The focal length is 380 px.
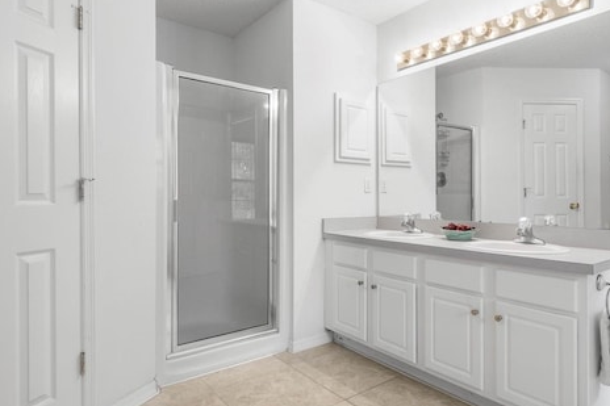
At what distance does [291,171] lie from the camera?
8.51 feet

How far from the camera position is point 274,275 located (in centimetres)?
262

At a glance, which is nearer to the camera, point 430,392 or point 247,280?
point 430,392

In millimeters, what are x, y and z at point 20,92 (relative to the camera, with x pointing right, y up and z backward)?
(-1049, 407, -1399)

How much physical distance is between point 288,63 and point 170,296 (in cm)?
168

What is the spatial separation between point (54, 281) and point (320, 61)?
2.09 metres

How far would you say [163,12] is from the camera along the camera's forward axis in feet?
9.52

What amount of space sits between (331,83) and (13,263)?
7.09 feet

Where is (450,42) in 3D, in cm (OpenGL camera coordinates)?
(94, 104, -249)

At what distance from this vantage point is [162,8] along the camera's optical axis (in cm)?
283

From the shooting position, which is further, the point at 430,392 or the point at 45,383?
the point at 430,392

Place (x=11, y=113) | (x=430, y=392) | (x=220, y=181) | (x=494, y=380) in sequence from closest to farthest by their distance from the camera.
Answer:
(x=11, y=113)
(x=494, y=380)
(x=430, y=392)
(x=220, y=181)

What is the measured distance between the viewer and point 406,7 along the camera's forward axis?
2.75 metres

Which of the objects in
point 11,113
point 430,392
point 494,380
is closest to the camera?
point 11,113

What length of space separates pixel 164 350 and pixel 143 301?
1.27 feet

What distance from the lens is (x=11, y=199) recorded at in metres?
1.38

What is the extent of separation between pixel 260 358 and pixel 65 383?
3.90 feet

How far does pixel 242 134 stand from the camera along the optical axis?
2.51 meters

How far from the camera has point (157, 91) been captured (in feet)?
6.85

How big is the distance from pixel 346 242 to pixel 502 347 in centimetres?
111

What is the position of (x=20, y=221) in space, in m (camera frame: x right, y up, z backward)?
(-1.05, -0.07, -1.40)

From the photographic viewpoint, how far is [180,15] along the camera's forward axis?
2947 mm

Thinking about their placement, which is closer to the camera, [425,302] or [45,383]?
[45,383]
